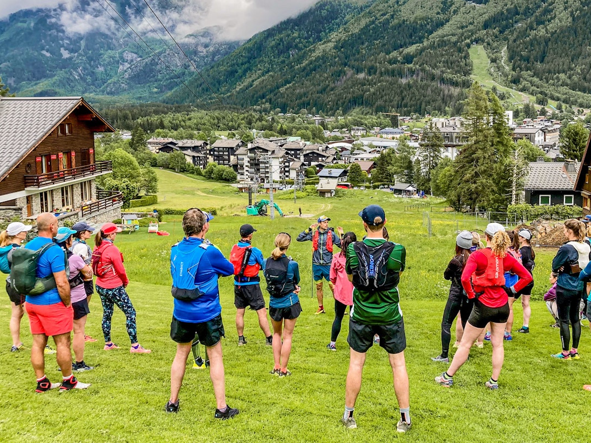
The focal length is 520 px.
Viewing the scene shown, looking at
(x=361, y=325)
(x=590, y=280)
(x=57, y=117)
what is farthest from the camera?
(x=57, y=117)

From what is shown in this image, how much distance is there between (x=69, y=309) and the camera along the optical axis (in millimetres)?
6917

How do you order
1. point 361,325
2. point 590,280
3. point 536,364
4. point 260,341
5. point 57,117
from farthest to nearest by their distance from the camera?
point 57,117
point 260,341
point 536,364
point 590,280
point 361,325

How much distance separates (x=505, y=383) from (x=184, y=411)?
15.2ft

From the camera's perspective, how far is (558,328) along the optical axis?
10.8 meters

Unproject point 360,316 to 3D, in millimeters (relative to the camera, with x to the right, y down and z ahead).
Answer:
(759, 1104, 6021)

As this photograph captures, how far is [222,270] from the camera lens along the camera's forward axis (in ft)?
20.2

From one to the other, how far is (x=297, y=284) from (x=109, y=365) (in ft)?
10.3

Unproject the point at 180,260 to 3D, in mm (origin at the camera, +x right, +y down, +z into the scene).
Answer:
(-1293, 442, 6023)

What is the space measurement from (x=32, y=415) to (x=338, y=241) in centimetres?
668

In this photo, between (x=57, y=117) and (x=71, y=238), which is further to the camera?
(x=57, y=117)

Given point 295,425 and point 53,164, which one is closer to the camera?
point 295,425

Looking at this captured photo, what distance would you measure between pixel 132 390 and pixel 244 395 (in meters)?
1.48

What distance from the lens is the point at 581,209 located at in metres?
47.0

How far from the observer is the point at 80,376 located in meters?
7.69

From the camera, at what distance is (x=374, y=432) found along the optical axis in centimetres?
596

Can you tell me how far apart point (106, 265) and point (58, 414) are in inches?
111

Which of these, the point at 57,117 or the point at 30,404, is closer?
the point at 30,404

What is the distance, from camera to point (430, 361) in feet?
29.1

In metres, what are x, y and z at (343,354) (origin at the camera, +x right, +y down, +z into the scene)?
(0.85, 2.34, 9.21)

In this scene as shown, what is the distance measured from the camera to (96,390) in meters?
7.09

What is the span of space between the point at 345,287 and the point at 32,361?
492cm

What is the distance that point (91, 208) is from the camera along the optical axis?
45.1 meters
